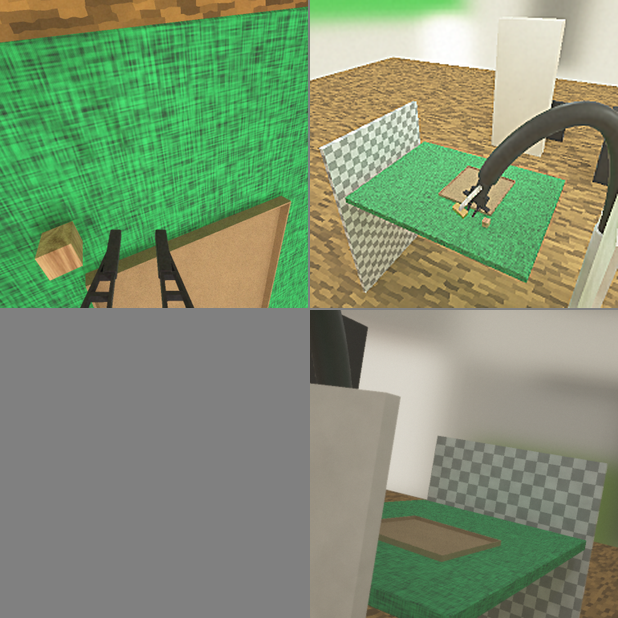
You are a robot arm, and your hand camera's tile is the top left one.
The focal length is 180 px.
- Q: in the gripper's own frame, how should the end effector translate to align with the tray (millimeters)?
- 86 millimeters to the right, then 131 millimeters down
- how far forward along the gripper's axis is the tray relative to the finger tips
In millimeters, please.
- 58 millimeters
